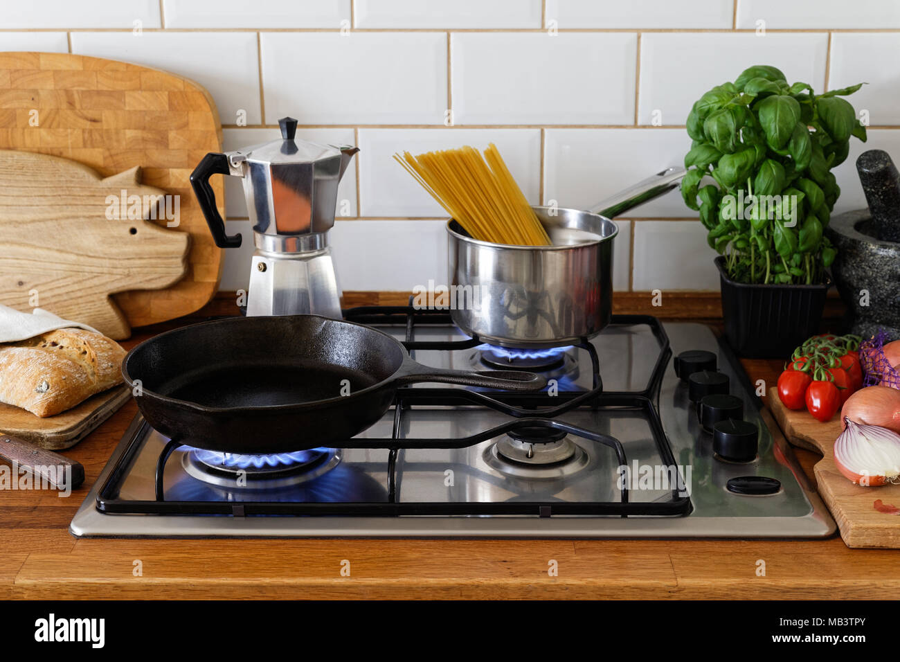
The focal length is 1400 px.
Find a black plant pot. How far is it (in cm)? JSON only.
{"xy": [770, 315], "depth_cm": 135.6}
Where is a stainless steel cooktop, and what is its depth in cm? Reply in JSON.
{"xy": [480, 469], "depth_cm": 117.0}
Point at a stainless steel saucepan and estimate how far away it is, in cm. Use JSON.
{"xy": [545, 274], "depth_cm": 127.1}
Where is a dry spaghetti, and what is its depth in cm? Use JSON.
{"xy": [477, 194], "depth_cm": 133.9}
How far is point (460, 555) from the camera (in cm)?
106.3
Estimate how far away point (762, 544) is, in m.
1.073
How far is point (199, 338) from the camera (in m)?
1.245
